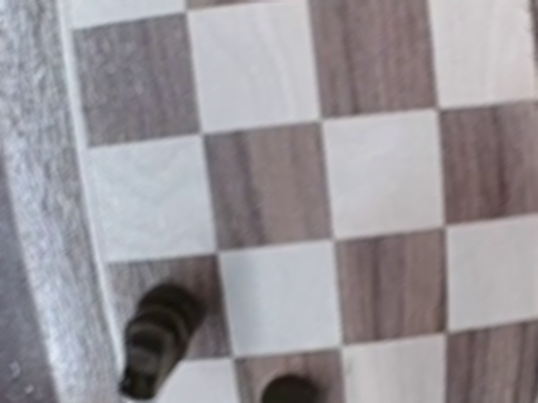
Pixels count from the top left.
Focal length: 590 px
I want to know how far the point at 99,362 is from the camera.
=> It's roughly 158 mm from the lens.
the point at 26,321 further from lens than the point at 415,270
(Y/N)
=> Y.
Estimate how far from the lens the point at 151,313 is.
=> I'd say 138 mm.
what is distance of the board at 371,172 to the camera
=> I'd estimate 146 mm.
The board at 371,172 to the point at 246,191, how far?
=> 32 mm
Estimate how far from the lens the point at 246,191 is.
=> Approximately 147 mm.
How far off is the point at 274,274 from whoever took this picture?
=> About 151 mm.
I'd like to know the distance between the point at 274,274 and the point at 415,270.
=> It comes to 37 mm.
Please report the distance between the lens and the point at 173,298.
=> It's about 148 mm away.
